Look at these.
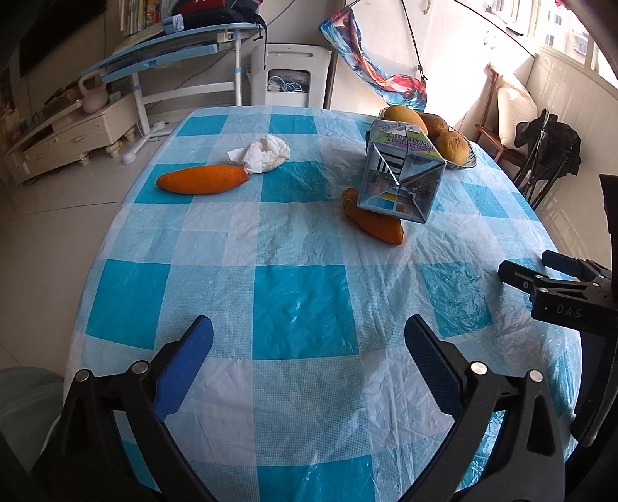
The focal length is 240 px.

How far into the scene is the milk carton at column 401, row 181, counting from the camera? ~12.2 centimetres
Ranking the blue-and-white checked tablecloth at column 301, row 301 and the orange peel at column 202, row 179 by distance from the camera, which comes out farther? the orange peel
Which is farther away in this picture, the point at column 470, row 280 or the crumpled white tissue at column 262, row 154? the crumpled white tissue at column 262, row 154
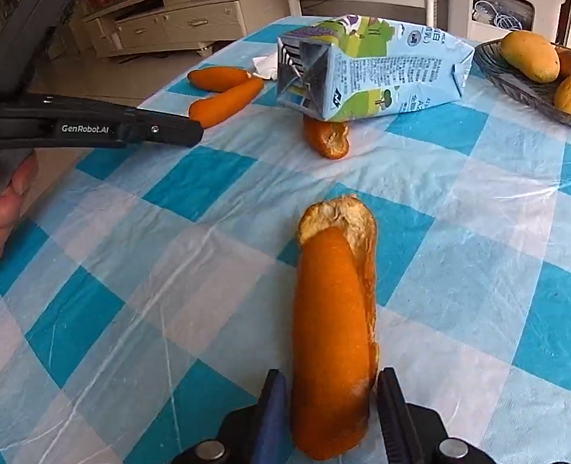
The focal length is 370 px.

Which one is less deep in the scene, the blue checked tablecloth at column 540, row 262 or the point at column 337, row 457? the point at column 337, row 457
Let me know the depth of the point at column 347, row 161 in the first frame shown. ~21.9 centimetres
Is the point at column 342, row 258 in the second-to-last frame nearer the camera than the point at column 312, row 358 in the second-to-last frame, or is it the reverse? the point at column 312, row 358 in the second-to-last frame
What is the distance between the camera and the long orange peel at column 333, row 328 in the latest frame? ~11.4 centimetres
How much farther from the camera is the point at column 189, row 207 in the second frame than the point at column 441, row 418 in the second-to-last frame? 11.4 centimetres
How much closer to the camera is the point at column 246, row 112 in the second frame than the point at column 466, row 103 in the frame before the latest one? 64.0 centimetres
